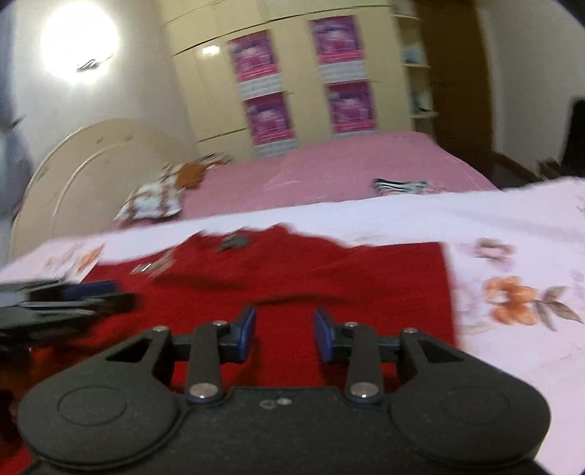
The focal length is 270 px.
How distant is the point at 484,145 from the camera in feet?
8.04

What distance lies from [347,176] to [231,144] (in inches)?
69.77

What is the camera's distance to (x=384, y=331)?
163 mm

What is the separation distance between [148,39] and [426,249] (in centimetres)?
277.0

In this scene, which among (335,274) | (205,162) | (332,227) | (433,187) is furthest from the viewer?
(205,162)

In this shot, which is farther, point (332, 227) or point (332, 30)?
point (332, 30)

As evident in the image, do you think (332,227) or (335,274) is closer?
(335,274)

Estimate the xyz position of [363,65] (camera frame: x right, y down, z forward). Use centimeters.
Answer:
(66.5, -160.9, 190.6)

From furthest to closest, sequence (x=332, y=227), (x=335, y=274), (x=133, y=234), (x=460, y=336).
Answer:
(x=133, y=234) → (x=332, y=227) → (x=335, y=274) → (x=460, y=336)

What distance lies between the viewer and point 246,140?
2.47 metres

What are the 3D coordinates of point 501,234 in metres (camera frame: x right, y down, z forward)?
(0.228, -0.017, 0.224)

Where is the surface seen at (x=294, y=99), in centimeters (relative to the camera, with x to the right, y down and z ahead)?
(6.6, -135.6, 218.4)

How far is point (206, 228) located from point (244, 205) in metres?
0.89

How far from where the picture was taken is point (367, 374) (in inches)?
2.52

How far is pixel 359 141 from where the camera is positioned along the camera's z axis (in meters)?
1.62

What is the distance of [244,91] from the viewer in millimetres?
2191

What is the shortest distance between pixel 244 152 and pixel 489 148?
2.88 meters

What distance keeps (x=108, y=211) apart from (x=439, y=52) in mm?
3342

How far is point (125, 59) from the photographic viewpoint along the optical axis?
1472mm

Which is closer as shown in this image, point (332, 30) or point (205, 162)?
point (332, 30)

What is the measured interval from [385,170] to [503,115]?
263.4 centimetres

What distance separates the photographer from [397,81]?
1.94 m

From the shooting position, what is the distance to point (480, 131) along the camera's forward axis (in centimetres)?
237.2
